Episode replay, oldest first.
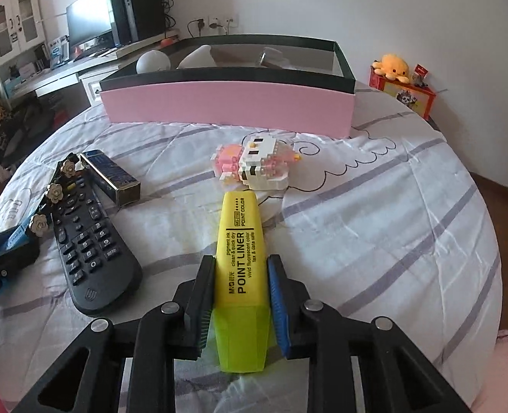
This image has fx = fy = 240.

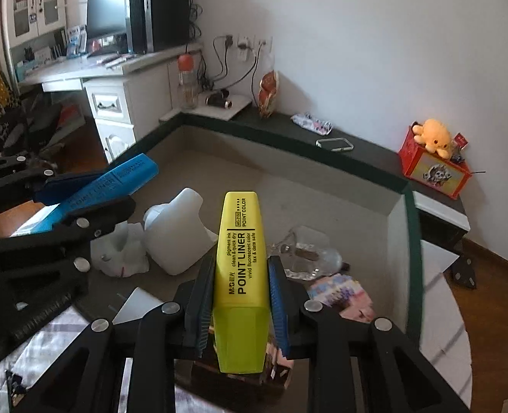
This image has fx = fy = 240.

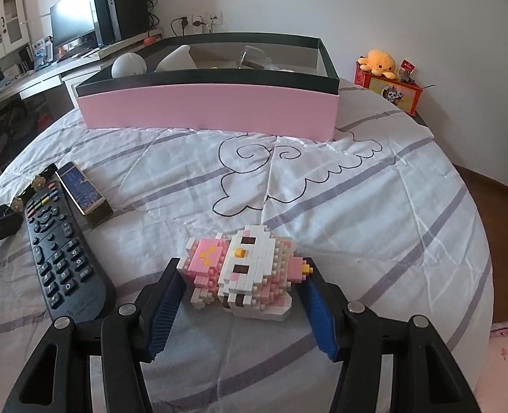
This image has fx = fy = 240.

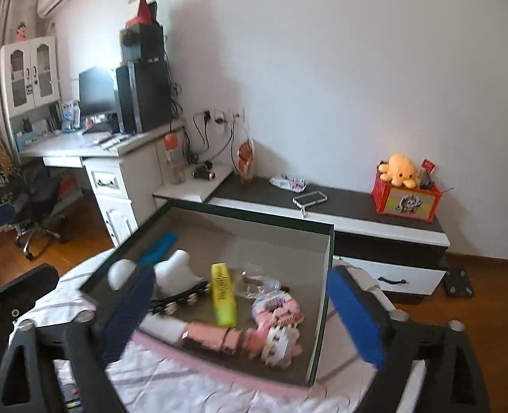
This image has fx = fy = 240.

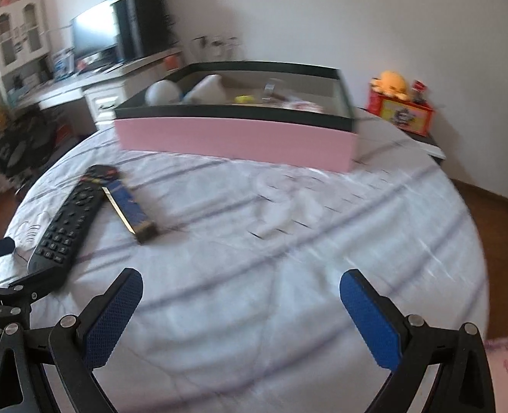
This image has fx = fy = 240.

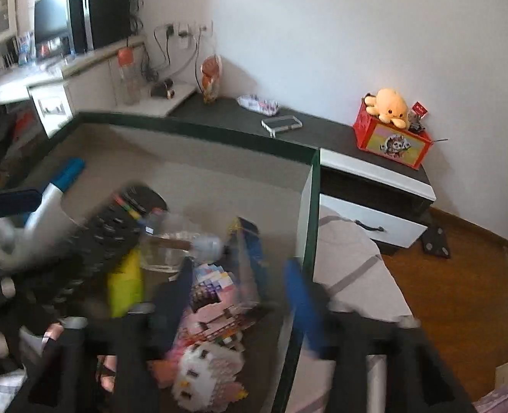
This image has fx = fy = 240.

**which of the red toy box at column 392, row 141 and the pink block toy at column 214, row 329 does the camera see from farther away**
the red toy box

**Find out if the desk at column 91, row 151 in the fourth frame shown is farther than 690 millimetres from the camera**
yes

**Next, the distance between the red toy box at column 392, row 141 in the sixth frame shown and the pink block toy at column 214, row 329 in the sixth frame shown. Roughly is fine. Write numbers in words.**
nine hundred seventy-four millimetres

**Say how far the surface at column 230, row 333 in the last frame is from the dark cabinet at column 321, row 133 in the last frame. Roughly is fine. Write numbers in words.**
nine hundred thirty-nine millimetres

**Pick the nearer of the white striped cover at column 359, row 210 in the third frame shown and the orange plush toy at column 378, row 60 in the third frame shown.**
the white striped cover

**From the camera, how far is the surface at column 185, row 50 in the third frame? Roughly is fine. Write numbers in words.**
two hundred thirty-seven millimetres

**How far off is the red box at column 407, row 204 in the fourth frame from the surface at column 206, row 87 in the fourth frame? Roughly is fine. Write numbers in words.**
one thousand one hundred sixty-seven millimetres

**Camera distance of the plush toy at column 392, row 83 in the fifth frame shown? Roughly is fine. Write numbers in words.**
eight hundred fifty-one millimetres

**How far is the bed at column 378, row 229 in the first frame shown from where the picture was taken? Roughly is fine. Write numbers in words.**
one hundred twenty-eight millimetres

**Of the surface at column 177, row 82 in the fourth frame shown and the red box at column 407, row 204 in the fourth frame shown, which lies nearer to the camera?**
the red box at column 407, row 204 in the fourth frame shown

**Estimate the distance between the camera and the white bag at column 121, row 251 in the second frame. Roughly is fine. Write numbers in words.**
one hundred forty-two millimetres

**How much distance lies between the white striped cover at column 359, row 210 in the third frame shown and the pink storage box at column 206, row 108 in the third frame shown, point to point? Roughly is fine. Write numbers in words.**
one hundred forty-eight millimetres

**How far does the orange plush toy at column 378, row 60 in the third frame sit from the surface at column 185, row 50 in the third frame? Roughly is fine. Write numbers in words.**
nine hundred eighty-five millimetres

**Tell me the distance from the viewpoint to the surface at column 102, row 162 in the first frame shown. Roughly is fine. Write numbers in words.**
one hundred sixty-four millimetres

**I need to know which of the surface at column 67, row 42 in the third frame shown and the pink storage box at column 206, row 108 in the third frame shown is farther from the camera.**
the surface at column 67, row 42 in the third frame shown

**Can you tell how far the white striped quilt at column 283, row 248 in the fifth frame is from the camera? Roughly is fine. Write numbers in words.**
one hundred fifty-nine millimetres

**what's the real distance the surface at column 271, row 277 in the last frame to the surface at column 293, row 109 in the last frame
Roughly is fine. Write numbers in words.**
one thousand twenty-six millimetres

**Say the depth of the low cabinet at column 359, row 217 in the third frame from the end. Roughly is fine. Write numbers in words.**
nine hundred seventy-two millimetres

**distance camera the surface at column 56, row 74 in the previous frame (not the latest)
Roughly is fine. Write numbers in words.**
one thousand two hundred fifty-one millimetres

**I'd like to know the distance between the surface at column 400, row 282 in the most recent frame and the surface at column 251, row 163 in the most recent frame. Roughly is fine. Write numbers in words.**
one thousand one hundred five millimetres

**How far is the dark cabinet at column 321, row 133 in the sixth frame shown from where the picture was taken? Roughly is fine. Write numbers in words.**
nine hundred twenty-seven millimetres

